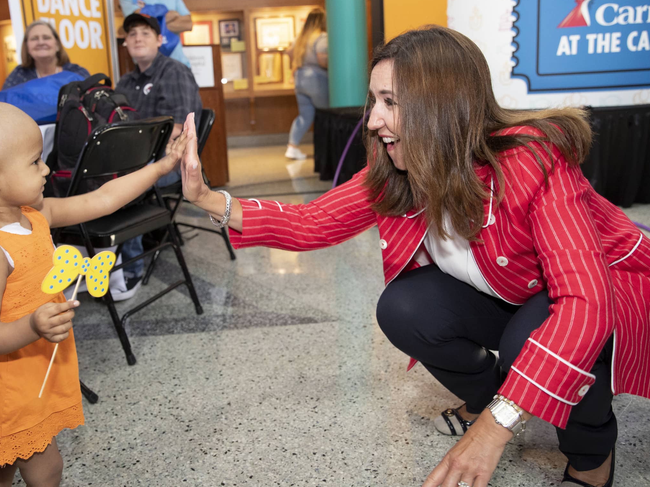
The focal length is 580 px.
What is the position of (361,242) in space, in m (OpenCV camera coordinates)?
(0.23, 0.00, 3.61)

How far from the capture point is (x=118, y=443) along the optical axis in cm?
162

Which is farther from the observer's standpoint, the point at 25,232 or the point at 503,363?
the point at 503,363

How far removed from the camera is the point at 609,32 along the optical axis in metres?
3.74

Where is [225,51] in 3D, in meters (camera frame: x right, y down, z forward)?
(-1.56, -3.02, 8.97)

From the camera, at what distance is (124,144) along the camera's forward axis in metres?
2.10

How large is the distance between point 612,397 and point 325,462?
0.71 meters

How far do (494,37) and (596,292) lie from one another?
322 centimetres

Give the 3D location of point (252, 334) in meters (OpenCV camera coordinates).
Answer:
(-0.30, 0.37, 2.34)

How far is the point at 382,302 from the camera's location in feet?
5.08

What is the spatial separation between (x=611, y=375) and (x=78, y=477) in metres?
1.30

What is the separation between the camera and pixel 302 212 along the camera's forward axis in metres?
1.51

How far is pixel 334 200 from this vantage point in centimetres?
151

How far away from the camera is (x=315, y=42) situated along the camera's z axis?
20.3 ft

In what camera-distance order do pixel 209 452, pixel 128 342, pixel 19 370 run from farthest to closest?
pixel 128 342 > pixel 209 452 > pixel 19 370

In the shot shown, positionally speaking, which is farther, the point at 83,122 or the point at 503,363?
the point at 83,122

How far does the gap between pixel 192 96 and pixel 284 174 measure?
2.82m

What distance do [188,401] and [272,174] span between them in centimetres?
459

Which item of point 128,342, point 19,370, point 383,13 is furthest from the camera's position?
point 383,13

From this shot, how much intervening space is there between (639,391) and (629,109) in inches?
123

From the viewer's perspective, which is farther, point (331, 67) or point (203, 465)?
point (331, 67)

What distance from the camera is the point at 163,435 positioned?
65.3 inches

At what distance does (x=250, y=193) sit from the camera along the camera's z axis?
5243 millimetres
